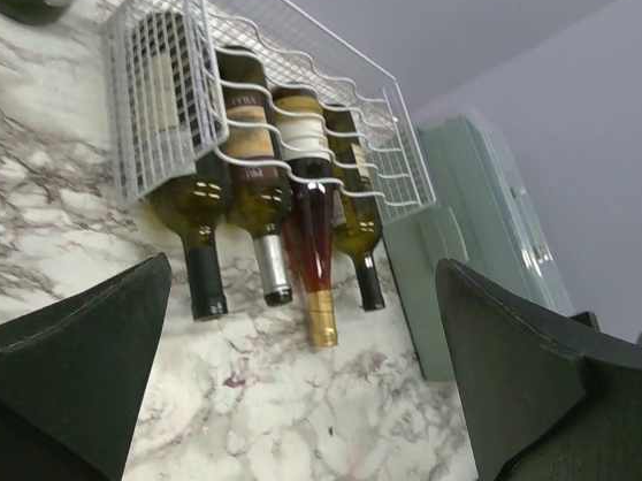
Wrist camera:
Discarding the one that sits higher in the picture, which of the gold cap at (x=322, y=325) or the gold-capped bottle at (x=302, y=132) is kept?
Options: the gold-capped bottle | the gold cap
the gold cap
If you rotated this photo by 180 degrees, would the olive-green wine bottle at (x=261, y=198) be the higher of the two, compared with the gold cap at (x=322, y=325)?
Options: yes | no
no
